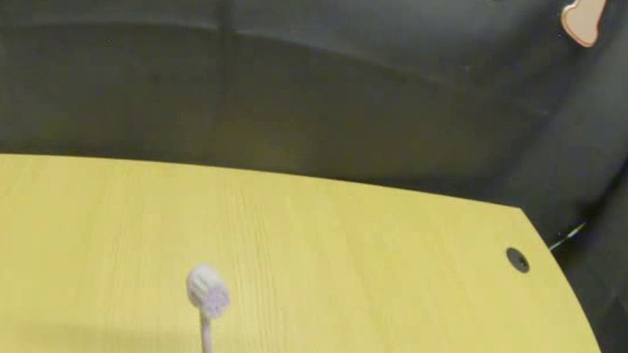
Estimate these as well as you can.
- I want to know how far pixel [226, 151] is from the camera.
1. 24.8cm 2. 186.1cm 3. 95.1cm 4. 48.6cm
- 4. 48.6cm
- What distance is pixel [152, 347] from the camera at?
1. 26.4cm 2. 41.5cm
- 1. 26.4cm
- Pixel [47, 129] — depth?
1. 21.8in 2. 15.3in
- 2. 15.3in
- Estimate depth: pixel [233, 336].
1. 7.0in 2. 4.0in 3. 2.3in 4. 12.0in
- 4. 12.0in
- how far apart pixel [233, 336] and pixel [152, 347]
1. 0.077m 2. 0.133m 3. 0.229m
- 1. 0.077m
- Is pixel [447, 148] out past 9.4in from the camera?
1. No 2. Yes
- 2. Yes
